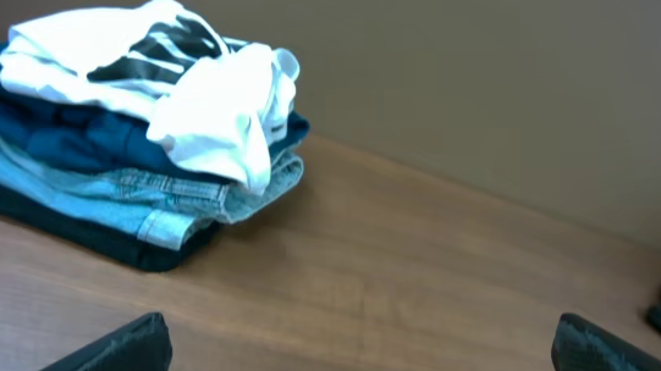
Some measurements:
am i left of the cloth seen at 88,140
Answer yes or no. No.
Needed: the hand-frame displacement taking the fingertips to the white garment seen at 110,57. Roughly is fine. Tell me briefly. 213mm left, 29mm up and 273mm forward to get there.
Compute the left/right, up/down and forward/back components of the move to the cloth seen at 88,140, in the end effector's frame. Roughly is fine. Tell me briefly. Shift 221mm left, 29mm down and 229mm forward.
